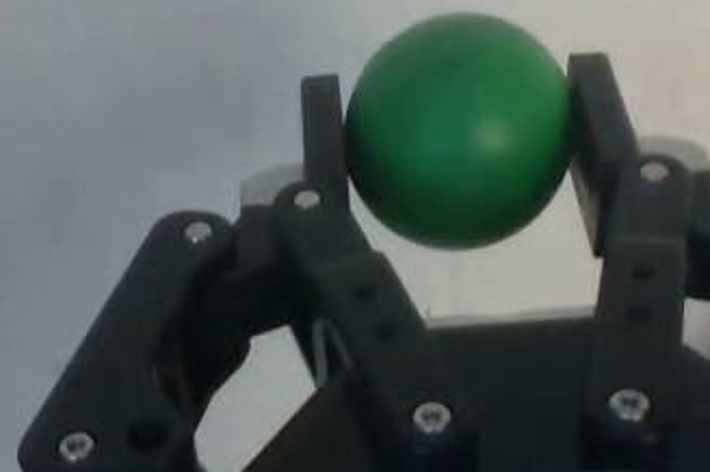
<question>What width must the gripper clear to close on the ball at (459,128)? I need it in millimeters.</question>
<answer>approx. 34 mm</answer>
